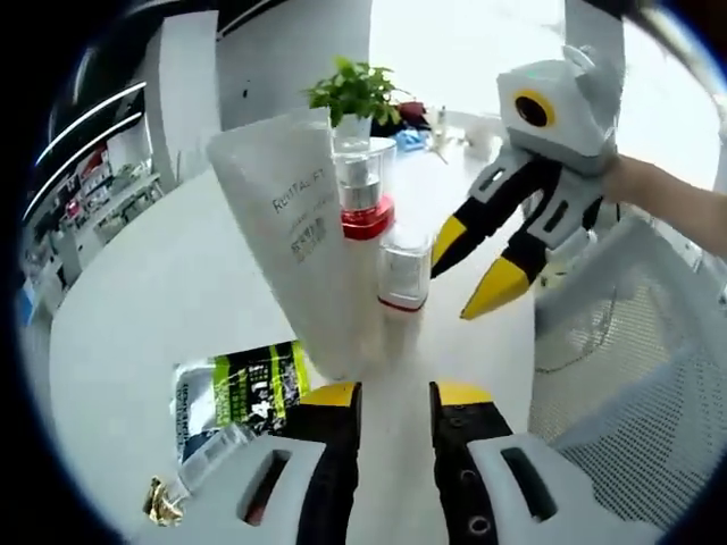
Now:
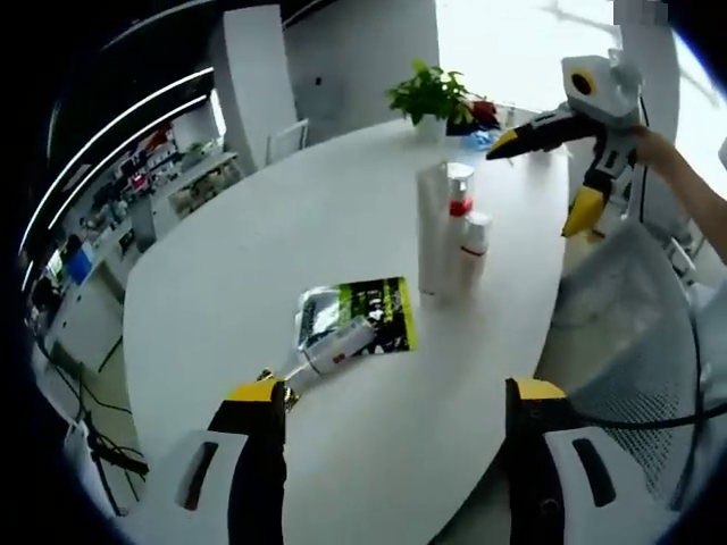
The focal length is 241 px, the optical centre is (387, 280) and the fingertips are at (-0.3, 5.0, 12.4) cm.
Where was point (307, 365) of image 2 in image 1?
[185, 491]
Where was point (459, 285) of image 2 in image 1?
[384, 354]
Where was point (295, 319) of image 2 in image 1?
[170, 410]
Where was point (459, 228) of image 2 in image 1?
[370, 262]
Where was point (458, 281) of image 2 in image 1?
[381, 348]
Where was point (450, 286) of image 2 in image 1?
[368, 357]
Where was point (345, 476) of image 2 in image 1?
out of view
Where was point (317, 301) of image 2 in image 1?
[189, 383]
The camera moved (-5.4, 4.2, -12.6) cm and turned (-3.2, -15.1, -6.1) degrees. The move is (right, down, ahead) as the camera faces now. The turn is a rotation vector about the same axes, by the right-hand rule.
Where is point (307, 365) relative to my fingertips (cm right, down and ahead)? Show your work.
Same point in image 1: (185, 491)
Lens distortion: too large to triangulate
Depth by eye ≈ 24.8 cm
Right of the camera ≈ -9.0 cm
Down from the camera ≈ 9.7 cm
Offset = (right, down, depth) − fingertips = (-9.0, 9.7, 24.8) − (-0.3, 5.0, 12.4) = (-8.7, 4.7, 12.4) cm
Would closing now pinch that exact spot? no
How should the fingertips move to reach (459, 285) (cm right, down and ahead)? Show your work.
Same point in image 1: (384, 354)
Lens distortion: small
Without the rotation = (384, 354) rotated by (3.2, 15.1, 6.1) degrees = (441, 344)
Shift in y = 344 − 285 = 59 px
Pixels from centre = 344 − 280 = 64 px
Depth = (focal length × move down − pixels from centre × move ahead) ÷ shift = (241 × 4.2 − 64 × (-12.6)) ÷ 59 = (1012.2 − (-806.4)) ÷ 59 = 1818.6 ÷ 59 = 30.8 cm
Right of the camera ≈ 9.5 cm
Down from the camera ≈ 0.7 cm
Offset = (right, down, depth) − fingertips = (9.5, 0.7, 30.8) − (-0.3, 5.0, 12.4) = (9.8, -4.3, 18.4) cm
Would closing now pinch that exact spot? no
